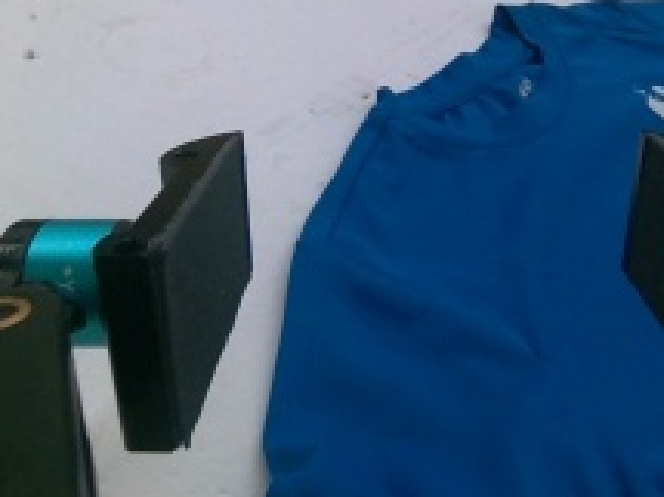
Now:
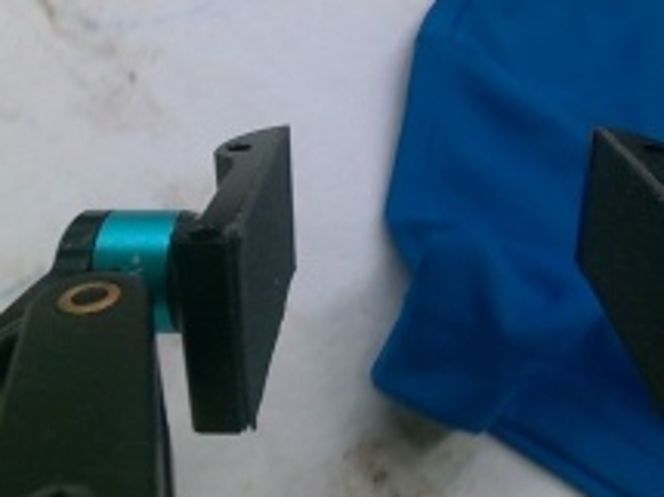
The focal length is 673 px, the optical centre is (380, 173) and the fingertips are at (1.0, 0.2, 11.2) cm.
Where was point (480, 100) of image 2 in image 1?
[359, 299]
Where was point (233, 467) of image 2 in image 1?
out of view
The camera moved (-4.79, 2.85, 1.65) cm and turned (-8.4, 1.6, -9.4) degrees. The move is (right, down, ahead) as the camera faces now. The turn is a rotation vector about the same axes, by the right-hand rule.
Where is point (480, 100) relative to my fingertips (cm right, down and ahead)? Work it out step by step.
In image 1: (359, 299)
Lens distortion: small
Corrected for the turn = (359, 299) rotated by (8.4, -1.6, 9.4) degrees = (329, 193)
Disparity in x = 329 − 480 = -151 px
Pixels from centre = 329 − 380 = -51 px
Depth = (focal length × move right − pixels from centre × move ahead) / disparity = (673 × (-4.79) − (-51) × 1.65) / (-151) = (-3223.67 − (-84.15)) / (-151) = -3139.52 / (-151) = 20.8 cm
Right of the camera = (x − centre x) × depth / focal length = (480 − 380) × 20.8 / 673 = 3.1 cm
Down from the camera = (y − centre y) × depth / focal length = (100 − 173) × 20.8 / 673 = -2.3 cm
Offset = (right, down, depth) − fingertips = (3.1, -2.3, 20.8) − (1.0, 0.2, 11.2) = (2.1, -2.5, 9.6) cm
Between the fingers? no
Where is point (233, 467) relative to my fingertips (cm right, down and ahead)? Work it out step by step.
In image 1: out of view, so can't triangulate
Depth ≈ 12.7 cm
Right of the camera = (x − centre x) × depth / focal length = (233 − 380) × 12.7 / 673 = -2.8 cm
Down from the camera = (y − centre y) × depth / focal length = (467 − 173) × 12.7 / 673 = 5.5 cm
Offset = (right, down, depth) − fingertips = (-2.8, 5.5, 12.7) − (1.0, 0.2, 11.2) = (-3.8, 5.3, 1.5) cm
Between the fingers? no
